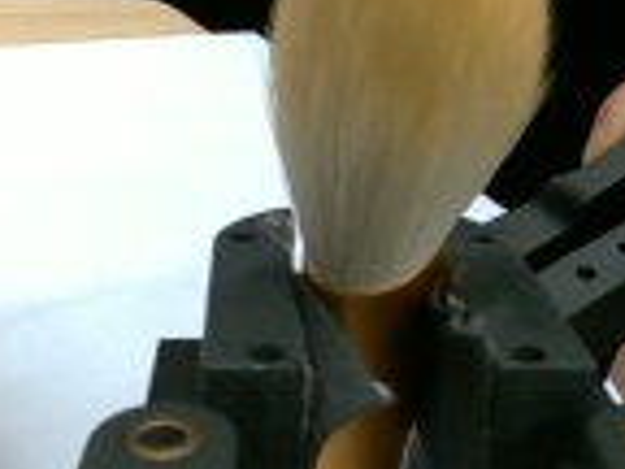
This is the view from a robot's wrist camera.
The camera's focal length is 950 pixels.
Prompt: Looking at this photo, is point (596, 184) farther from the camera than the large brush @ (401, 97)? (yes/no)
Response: yes

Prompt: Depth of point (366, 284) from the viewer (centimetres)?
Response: around 8.7 cm

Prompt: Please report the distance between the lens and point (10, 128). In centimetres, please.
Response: around 44.2 cm

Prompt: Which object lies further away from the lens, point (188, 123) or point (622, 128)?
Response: point (188, 123)

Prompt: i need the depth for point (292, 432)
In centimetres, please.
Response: around 7.5 cm

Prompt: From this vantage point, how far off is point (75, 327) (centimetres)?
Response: around 34.5 cm

